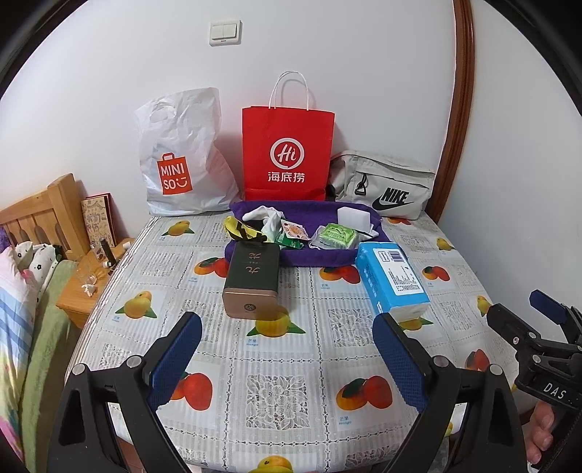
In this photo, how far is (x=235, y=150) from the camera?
623mm

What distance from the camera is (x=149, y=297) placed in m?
0.346

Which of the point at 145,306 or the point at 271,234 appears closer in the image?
the point at 145,306

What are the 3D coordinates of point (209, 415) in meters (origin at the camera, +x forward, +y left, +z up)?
(0.214, 0.098, -0.205)

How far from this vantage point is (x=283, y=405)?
23.8 cm

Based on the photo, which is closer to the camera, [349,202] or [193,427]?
[193,427]

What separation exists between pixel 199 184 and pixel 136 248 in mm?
218

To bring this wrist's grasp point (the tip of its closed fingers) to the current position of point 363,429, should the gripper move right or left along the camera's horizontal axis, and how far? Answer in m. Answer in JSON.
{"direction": "right", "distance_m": 0.099}

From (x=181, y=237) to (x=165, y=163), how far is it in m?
0.183

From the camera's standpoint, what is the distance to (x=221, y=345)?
29.8 cm

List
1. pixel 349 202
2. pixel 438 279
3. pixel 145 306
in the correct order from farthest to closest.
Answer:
pixel 349 202 > pixel 438 279 > pixel 145 306

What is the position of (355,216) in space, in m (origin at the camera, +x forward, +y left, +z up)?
(0.501, -0.160, 0.084)

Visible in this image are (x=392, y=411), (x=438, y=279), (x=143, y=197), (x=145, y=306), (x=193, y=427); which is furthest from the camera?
(x=143, y=197)

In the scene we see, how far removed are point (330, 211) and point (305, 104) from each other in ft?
1.089

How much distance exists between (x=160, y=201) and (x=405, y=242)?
26.08 inches

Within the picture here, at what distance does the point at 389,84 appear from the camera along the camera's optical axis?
503 mm

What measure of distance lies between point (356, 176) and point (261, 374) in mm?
548

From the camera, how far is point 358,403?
241mm

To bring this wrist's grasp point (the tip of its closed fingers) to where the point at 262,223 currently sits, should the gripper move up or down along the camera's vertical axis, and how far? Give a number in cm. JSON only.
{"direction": "up", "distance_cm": 10.4}

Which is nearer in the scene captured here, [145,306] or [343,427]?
[343,427]

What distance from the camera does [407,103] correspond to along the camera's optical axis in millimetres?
541

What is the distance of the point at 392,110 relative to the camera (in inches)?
22.01

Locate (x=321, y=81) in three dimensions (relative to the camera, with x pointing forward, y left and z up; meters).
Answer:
(0.505, -0.098, 0.499)

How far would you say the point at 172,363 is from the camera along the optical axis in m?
0.076

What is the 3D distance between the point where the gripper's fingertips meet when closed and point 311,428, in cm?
20.4

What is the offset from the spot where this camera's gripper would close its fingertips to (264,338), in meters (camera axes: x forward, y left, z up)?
(0.185, 0.033, -0.094)

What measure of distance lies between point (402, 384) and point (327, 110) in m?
0.693
